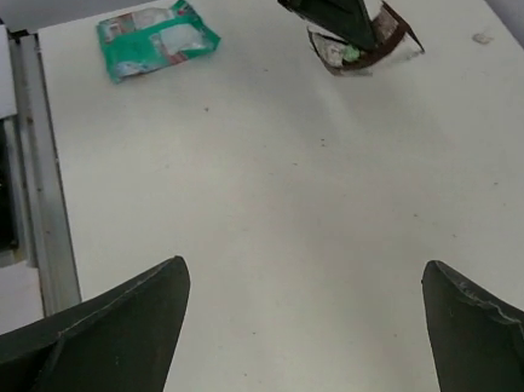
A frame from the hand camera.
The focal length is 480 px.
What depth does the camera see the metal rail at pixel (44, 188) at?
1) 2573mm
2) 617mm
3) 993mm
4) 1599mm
2
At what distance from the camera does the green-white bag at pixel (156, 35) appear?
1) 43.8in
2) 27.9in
2
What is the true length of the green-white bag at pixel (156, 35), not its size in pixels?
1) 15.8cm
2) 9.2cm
1
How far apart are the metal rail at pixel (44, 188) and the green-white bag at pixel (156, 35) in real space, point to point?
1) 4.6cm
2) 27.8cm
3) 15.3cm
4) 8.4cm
2
